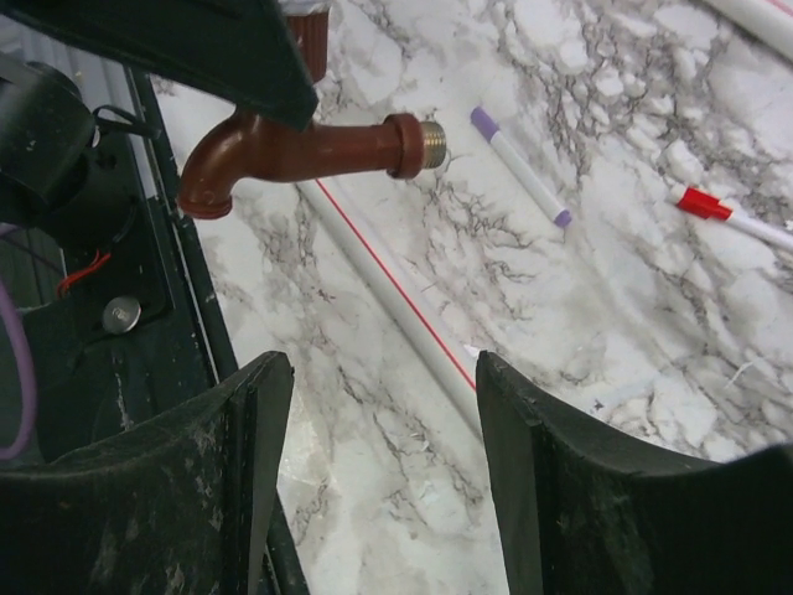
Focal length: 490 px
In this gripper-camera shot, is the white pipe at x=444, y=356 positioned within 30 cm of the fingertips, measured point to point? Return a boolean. True
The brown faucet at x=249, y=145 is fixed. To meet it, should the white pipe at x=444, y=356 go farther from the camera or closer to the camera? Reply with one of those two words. Closer
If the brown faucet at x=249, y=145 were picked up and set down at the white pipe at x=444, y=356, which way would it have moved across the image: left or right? Right
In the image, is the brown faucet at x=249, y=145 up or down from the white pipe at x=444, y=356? Up
